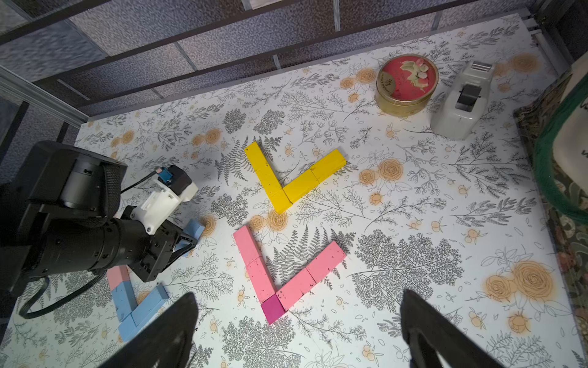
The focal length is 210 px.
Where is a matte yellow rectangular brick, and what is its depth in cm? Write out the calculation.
Pixel: (305, 183)
Endpoints: (287, 196), (314, 176)
Apparent span = √((314 − 287)² + (196 − 176)²) = 34 px
True span ≈ 6.0 cm
Depth = focal length × true span / apparent span = 210 × 6.0 / 34 = 37.1 cm
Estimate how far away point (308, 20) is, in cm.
44.4
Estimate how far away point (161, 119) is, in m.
0.55
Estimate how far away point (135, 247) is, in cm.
28.3
